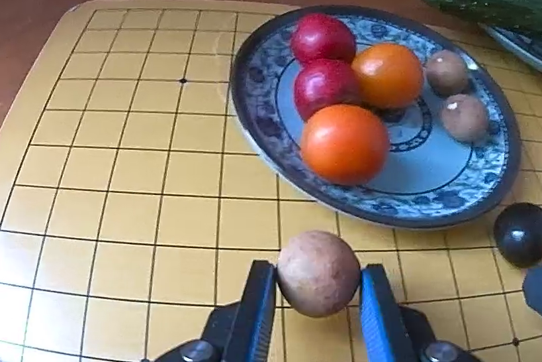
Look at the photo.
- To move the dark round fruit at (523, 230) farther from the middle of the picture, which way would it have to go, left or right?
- right
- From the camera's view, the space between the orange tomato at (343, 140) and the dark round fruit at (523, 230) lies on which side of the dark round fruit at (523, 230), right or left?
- left
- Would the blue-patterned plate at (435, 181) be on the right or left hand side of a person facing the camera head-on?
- left
